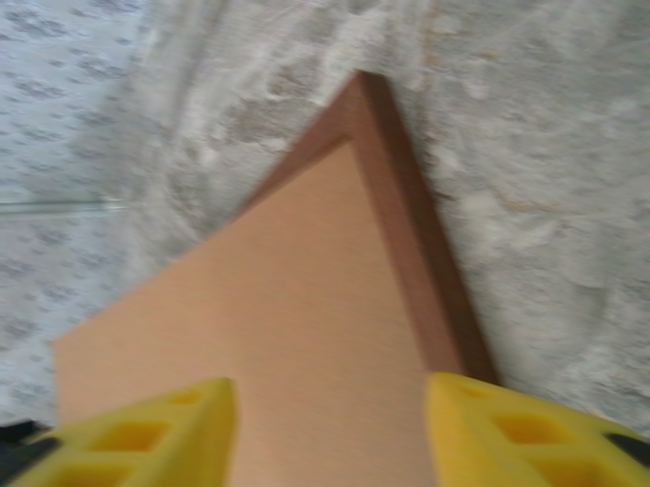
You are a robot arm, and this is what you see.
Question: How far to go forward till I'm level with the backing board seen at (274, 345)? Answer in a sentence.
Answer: The backing board seen at (274, 345) is 83 mm ahead.

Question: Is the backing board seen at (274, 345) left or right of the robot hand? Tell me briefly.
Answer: Hmm, left.

